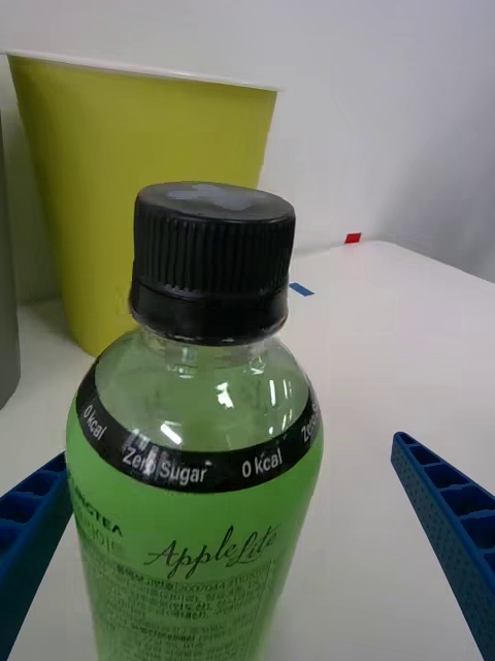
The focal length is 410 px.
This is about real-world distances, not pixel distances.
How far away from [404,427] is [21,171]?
1.351 feet

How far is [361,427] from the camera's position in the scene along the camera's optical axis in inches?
12.98

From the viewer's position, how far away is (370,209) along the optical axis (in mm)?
728

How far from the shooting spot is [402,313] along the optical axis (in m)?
0.522

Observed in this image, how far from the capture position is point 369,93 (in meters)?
0.600

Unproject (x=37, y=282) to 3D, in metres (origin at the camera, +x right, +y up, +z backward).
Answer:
(-0.226, 0.054, -0.437)

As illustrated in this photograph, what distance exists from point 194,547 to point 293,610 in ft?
0.517

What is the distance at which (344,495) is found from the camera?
0.270 meters

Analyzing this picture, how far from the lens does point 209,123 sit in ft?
0.843

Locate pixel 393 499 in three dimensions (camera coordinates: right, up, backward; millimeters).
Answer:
(99, -112, -271)

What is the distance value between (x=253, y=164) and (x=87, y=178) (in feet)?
0.396

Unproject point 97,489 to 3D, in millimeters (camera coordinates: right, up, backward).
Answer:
(-32, -33, -86)

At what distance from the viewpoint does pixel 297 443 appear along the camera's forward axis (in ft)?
0.305

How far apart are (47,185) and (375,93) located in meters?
0.528

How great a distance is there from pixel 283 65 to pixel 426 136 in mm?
346

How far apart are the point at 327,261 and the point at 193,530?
0.616 meters

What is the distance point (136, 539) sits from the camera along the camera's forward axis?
0.086 m

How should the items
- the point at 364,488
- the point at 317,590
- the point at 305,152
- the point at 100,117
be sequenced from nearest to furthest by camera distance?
the point at 317,590 < the point at 100,117 < the point at 364,488 < the point at 305,152

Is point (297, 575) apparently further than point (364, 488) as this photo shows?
No

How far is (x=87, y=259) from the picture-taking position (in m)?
0.309

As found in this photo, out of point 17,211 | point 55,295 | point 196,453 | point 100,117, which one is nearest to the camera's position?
point 196,453

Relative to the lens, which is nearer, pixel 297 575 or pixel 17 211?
pixel 297 575

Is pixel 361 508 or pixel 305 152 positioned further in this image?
pixel 305 152
